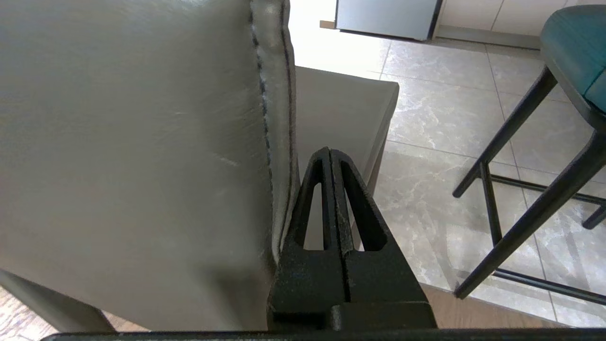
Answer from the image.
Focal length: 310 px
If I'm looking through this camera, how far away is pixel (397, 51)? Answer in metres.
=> 1.966 m or so.
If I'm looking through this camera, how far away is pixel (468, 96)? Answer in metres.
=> 1.582 m or so.
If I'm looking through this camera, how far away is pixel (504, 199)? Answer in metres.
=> 1.080 m or so.
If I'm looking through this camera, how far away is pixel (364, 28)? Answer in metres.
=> 2.129 m or so.
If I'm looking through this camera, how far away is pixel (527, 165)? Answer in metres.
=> 1.213 m or so.
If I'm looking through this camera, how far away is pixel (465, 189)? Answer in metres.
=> 1.038 m or so.
